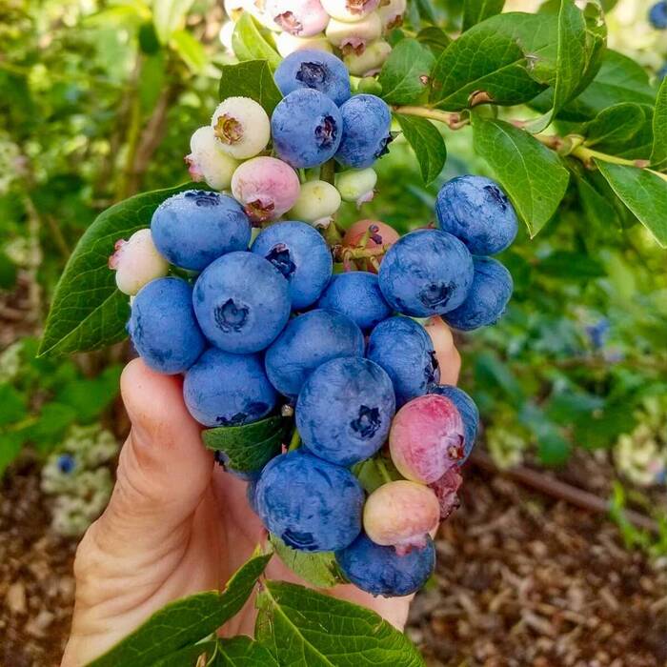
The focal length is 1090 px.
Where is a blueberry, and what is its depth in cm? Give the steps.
Location: (310, 502)
Endpoints: (262, 475), (360, 530)
Apparent size = √((360 - 262)² + (530 - 475)²) = 112 px
True size ≈ 2.0 cm
Depth = focal length × true size / apparent size = 1090 × 2.0 / 112 = 19.5 cm
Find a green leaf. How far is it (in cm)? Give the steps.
Location: (94, 280)
Endpoints: (62, 351), (140, 194)
Apparent size = √((140 - 62)² + (351 - 194)²) = 175 px
True size ≈ 3.7 cm
Depth = focal length × true size / apparent size = 1090 × 3.7 / 175 = 23.0 cm
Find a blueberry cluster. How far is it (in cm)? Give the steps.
Location: (323, 321)
Endpoints: (251, 100), (403, 592)
Apparent size = √((403 - 251)² + (592 - 100)²) = 515 px
True size ≈ 9.6 cm
Depth = focal length × true size / apparent size = 1090 × 9.6 / 515 = 20.3 cm
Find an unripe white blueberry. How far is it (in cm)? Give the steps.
Location: (136, 262)
Endpoints: (126, 293), (149, 229)
Apparent size = √((149 - 126)² + (293 - 229)²) = 68 px
True size ≈ 1.3 cm
Depth = focal length × true size / apparent size = 1090 × 1.3 / 68 = 20.8 cm
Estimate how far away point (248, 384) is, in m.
0.201
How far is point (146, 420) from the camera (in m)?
0.225
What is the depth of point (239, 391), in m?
0.200
